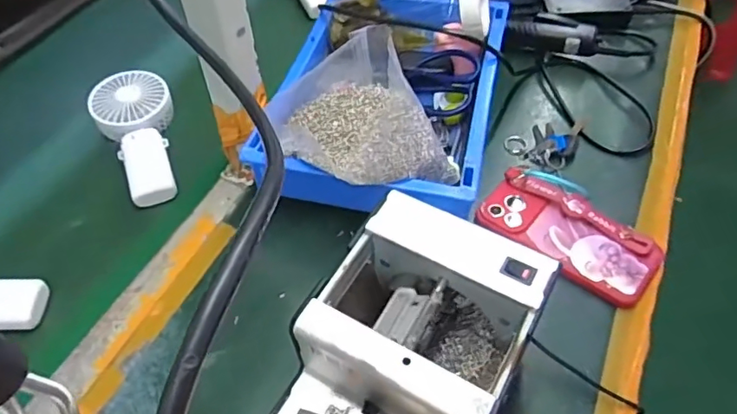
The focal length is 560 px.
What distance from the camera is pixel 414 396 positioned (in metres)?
0.31

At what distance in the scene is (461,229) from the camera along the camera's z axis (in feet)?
1.23

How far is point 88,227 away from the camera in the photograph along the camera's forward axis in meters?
0.57

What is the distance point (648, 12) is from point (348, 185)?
1.830 ft

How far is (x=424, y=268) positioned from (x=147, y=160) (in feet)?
1.19

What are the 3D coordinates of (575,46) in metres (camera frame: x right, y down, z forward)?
(0.252, -0.196, 0.678)

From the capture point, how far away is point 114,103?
24.77 inches

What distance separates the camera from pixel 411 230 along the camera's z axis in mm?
379

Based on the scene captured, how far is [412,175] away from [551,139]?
8.33 inches

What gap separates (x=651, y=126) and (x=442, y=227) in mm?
378

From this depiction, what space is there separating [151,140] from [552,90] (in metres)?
0.47

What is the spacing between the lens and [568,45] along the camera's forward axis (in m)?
0.68

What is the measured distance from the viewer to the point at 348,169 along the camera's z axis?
476mm

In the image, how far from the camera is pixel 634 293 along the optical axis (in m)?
0.49

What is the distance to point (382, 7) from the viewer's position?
670mm

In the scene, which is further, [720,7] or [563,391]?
[720,7]

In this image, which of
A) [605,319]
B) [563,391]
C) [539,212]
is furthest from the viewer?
[539,212]

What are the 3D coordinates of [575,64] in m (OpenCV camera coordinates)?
(0.259, -0.179, 0.697)

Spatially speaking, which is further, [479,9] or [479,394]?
[479,9]

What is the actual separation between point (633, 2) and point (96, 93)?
68.3 centimetres

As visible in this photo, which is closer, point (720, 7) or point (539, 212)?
point (539, 212)

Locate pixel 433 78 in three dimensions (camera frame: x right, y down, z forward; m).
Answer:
(0.070, -0.138, 0.596)

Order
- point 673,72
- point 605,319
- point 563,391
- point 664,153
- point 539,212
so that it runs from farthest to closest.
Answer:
point 673,72 > point 664,153 > point 539,212 > point 605,319 > point 563,391
